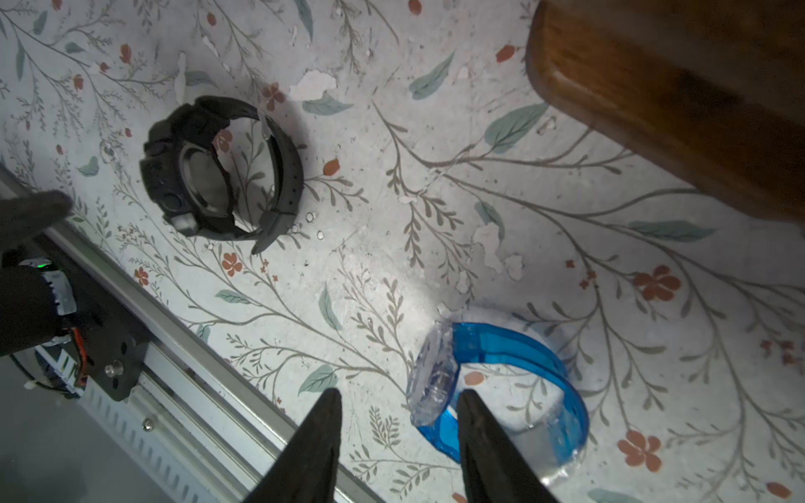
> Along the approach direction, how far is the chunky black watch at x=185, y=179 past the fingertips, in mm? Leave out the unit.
77
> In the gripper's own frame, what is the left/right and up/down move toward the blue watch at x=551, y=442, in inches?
right by 2.8 and down by 1.9
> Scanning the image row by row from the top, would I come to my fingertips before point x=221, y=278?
no
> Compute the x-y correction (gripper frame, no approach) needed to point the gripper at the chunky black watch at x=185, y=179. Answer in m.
left by 0.108 and up by 0.053
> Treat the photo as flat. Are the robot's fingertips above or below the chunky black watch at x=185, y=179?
below
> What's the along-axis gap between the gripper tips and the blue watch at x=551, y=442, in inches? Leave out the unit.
0.7
